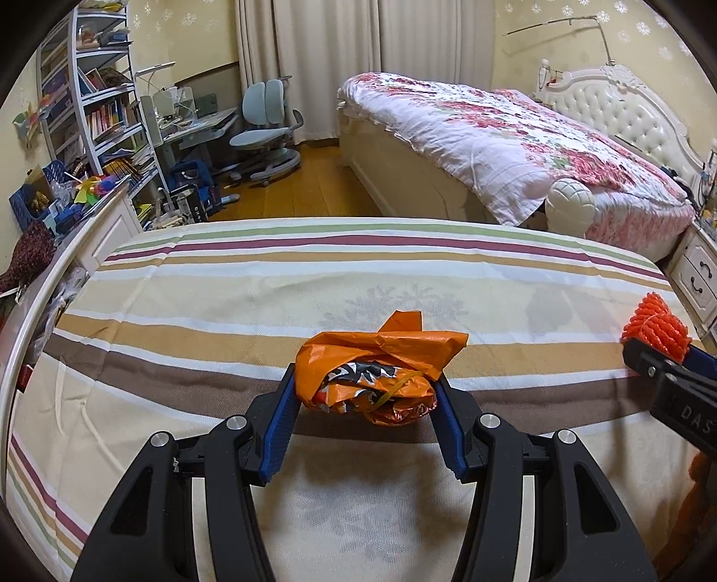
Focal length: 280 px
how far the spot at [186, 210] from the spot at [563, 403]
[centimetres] 154.6 centimetres
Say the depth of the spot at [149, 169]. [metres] 1.073 metres
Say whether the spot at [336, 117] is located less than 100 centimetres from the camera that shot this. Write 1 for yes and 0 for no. 0
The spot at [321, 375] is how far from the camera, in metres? 0.088 metres
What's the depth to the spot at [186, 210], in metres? 1.150 metres
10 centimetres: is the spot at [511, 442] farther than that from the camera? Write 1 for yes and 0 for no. 0
